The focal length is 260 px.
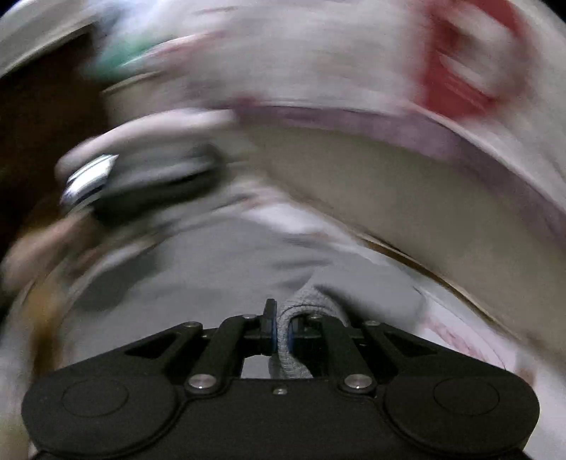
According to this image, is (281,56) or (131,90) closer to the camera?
(281,56)

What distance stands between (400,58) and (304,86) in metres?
0.226

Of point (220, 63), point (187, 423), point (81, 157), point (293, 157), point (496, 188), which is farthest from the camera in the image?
point (220, 63)

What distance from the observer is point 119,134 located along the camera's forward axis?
1.314ft

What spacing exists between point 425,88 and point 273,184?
0.488m

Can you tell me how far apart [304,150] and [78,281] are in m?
0.548

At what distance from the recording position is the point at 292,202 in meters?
0.602

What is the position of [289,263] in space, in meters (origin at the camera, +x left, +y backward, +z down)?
(-0.019, -0.422, 0.030)

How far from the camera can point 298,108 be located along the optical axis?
49.6cm

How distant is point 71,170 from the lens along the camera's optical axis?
376mm

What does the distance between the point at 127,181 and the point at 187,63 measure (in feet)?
2.057

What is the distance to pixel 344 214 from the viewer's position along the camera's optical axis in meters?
0.534

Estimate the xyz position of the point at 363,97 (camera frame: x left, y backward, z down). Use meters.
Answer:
(-0.141, -0.367, -0.242)

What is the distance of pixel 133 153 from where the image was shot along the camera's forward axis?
1.441ft

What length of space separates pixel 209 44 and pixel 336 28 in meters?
0.612

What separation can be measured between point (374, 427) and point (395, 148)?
41.8 cm

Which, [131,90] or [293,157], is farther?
[131,90]

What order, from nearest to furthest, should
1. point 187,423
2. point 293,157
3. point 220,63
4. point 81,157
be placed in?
1. point 187,423
2. point 81,157
3. point 293,157
4. point 220,63

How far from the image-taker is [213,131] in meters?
0.494

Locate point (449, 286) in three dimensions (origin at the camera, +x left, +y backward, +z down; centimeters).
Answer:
(-27.3, -35.1, 6.6)

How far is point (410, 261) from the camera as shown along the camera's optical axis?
16.05 inches

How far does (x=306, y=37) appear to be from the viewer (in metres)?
0.403

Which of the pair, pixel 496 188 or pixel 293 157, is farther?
pixel 293 157
